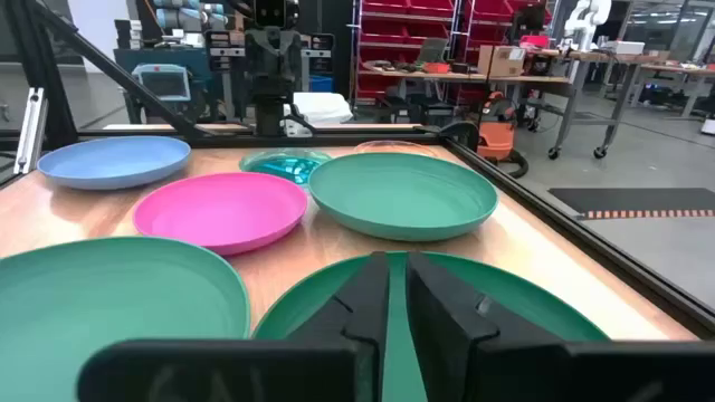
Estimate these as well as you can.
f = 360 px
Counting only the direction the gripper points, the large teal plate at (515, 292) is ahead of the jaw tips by 6.7 inches.
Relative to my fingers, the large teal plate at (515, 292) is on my right.
